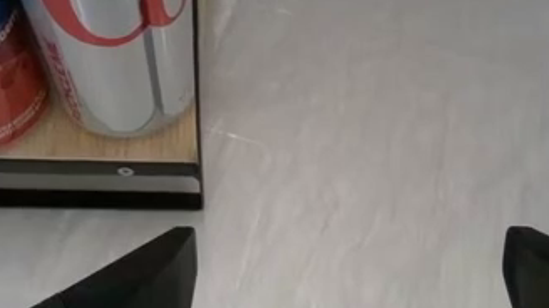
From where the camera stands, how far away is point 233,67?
35.3cm

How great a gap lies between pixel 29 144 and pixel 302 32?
0.198m

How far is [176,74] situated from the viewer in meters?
0.237

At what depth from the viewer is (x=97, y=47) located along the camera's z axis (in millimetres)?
205

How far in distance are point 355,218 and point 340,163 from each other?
1.43 inches

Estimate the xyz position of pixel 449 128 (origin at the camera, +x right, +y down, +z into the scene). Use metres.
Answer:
(0.113, -0.017, 0.345)

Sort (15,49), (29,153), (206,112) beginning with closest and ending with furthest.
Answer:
1. (15,49)
2. (29,153)
3. (206,112)

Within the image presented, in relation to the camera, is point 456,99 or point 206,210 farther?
point 456,99

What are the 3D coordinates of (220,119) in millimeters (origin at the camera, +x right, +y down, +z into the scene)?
(-32, -21, 330)

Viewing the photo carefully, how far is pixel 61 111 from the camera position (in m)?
0.261

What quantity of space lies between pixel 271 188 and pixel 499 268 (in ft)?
0.441

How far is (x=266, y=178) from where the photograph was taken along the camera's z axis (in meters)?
0.312

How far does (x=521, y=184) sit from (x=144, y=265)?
0.296 meters

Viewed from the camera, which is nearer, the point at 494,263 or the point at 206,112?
the point at 494,263

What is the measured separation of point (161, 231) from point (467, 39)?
0.258 m

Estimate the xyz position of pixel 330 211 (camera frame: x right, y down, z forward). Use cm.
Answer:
(3.2, 3.2, 30.4)

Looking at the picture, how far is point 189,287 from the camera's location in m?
0.102

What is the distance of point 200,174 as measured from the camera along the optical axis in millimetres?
264

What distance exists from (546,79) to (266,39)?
201mm

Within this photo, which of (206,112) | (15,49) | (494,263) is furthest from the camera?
(206,112)

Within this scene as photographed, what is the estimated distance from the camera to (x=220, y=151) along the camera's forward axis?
318 mm

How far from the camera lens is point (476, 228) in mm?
307
